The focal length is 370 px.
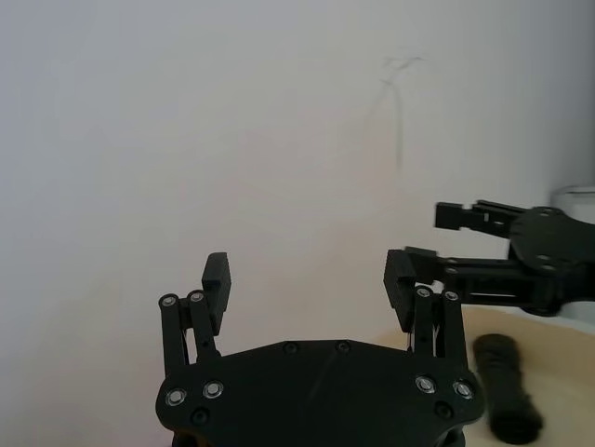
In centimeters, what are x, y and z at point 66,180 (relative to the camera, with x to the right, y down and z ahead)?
(-17.7, -3.4, 27.9)

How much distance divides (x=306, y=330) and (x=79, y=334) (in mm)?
234

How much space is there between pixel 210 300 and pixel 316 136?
0.278m

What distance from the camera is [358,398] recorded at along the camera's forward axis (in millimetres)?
104

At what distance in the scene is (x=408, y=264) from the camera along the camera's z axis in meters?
0.169

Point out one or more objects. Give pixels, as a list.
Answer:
- garbage bag [507,389]
- beige tray [558,410]

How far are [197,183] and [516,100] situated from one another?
0.595 m

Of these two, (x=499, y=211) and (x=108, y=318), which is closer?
(x=499, y=211)

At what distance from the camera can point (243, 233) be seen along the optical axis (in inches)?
14.52

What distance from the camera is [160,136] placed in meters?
0.311

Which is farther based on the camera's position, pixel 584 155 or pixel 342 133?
pixel 584 155

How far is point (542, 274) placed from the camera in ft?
0.573

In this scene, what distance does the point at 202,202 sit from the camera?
1.116 ft

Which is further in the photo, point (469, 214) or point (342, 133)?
point (342, 133)

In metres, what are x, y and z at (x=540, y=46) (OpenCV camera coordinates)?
(0.453, -0.331, 0.671)

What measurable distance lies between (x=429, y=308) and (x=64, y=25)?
0.302 meters

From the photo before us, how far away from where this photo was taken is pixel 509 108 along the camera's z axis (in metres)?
0.629

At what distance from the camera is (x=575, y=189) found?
77.4cm
